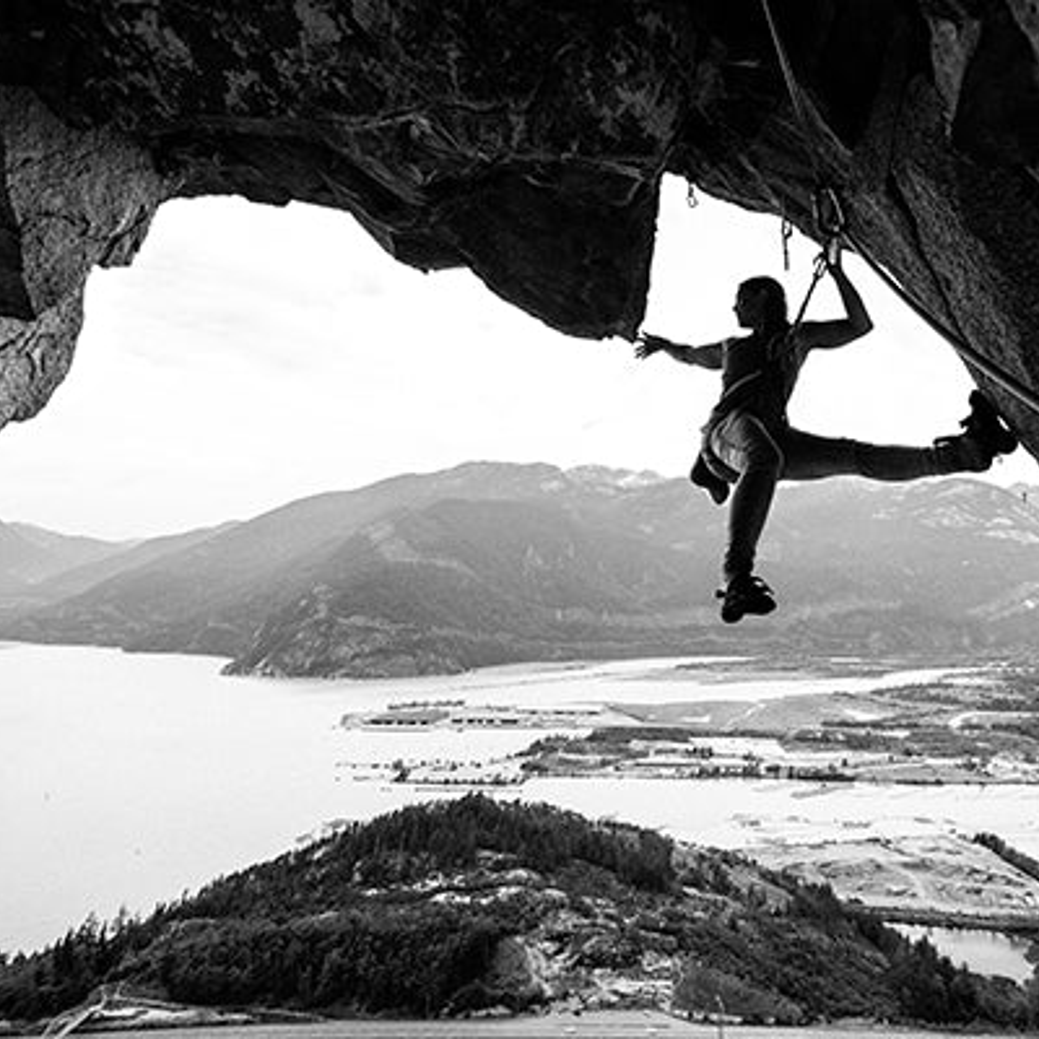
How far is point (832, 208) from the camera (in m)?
3.798
